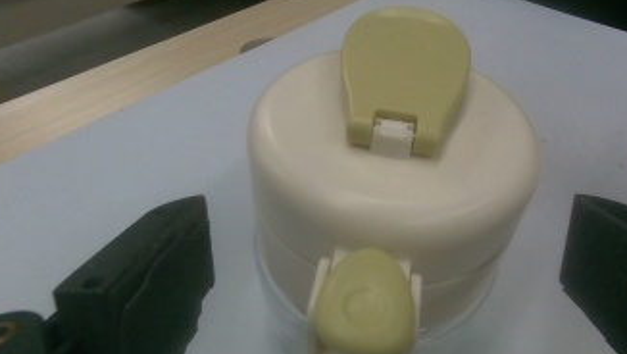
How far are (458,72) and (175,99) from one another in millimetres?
249

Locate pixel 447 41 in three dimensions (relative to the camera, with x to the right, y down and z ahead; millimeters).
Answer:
(37, -37, 113)

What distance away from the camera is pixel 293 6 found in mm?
475

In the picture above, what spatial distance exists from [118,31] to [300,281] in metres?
1.938

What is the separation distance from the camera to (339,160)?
9.7cm

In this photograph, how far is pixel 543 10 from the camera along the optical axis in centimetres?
42.6

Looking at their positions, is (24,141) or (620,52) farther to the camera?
(620,52)

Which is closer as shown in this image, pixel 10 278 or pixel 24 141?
pixel 10 278

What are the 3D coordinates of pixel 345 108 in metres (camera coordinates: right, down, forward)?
(0.008, -0.018, 0.109)

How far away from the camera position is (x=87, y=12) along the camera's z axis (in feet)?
4.494

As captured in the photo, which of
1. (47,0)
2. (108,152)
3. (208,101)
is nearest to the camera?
(108,152)

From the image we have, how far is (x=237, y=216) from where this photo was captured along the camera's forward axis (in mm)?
234

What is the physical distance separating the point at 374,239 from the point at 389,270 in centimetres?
1.7

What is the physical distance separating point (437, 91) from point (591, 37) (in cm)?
39.0

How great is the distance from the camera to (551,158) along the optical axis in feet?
0.870

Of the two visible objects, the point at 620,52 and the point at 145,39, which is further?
the point at 145,39

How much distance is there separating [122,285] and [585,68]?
0.402 meters

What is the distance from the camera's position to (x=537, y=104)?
0.308 metres

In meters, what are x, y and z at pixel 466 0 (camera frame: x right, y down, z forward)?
(0.165, -0.190, 0.442)

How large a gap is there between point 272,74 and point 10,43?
4.140ft

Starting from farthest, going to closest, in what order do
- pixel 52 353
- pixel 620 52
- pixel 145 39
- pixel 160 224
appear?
pixel 145 39 > pixel 620 52 > pixel 160 224 > pixel 52 353

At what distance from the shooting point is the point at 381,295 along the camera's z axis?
0.224ft

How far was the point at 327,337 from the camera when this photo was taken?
66mm
